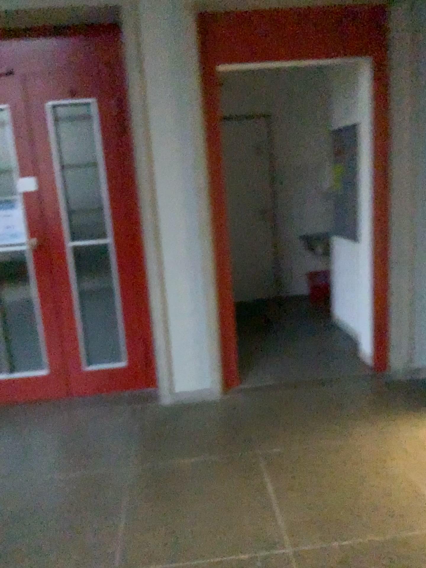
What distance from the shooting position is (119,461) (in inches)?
99.3

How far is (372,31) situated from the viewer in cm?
291

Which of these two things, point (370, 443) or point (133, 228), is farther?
point (133, 228)

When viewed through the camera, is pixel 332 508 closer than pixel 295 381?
Yes

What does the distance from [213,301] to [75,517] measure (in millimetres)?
1434

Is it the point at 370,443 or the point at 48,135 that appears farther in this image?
the point at 48,135

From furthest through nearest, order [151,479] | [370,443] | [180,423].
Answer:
[180,423]
[370,443]
[151,479]

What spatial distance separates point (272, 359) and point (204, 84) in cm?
208

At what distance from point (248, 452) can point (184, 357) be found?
820 millimetres

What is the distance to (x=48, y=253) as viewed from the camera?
3.14 m

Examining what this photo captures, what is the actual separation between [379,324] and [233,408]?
1.17 meters

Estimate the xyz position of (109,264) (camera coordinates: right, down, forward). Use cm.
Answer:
(-69, -9, 321)

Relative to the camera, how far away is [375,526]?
1941 millimetres

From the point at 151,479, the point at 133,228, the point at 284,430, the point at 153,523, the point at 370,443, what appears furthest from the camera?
the point at 133,228

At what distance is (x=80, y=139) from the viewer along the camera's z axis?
9.96 feet

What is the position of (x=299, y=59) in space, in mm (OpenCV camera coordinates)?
(527, -1312, 2885)

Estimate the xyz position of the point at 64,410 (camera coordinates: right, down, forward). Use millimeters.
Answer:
(-981, 881, 3182)

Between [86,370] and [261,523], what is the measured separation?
1.75 meters

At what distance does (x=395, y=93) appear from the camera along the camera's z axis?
293 centimetres

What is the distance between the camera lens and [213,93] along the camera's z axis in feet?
9.48

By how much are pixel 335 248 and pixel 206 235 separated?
1788mm

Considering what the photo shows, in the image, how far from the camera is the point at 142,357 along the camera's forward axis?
3.33 m

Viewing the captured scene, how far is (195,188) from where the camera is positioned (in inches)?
116
